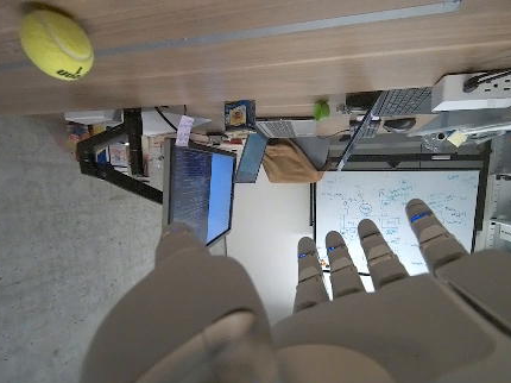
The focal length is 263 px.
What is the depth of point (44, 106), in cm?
68.6
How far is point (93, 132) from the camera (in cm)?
104.3
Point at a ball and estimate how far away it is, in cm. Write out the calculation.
Position in the image: (57, 43)
Edges: (35, 65), (76, 22)
Span in pixels = √((76 − 35)² + (65 − 22)²) = 59 px
True span ≈ 6.6 cm
Distance from the camera = focal length × true span / span in pixels = 263 × 6.6 / 59 = 29.4 cm
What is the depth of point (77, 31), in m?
0.312
